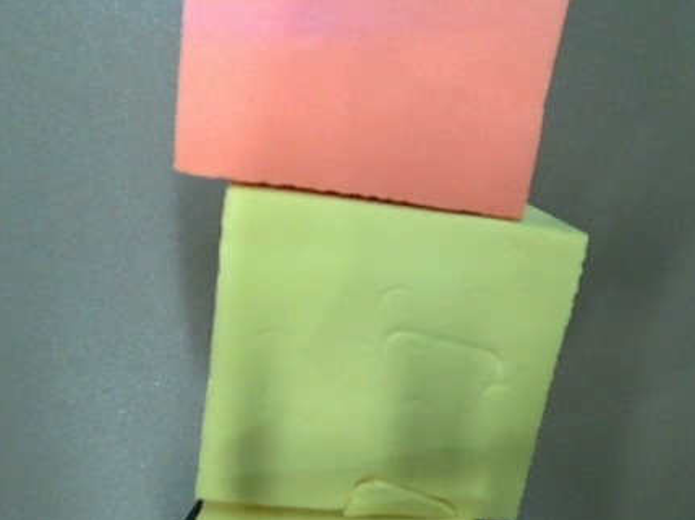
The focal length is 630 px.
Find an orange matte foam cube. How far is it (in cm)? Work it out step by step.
Location: (371, 23)
Edges: (183, 29), (555, 50)
Size in pixels = √((555 - 183)² + (50 - 29)²) = 373 px
Physical size ≈ 5.8 cm
Distance = focal length × physical size / size in pixels = 630 × 5.8 / 373 = 9.8 cm
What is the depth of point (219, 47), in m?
0.095
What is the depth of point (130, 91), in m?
0.150
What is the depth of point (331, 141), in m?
0.102
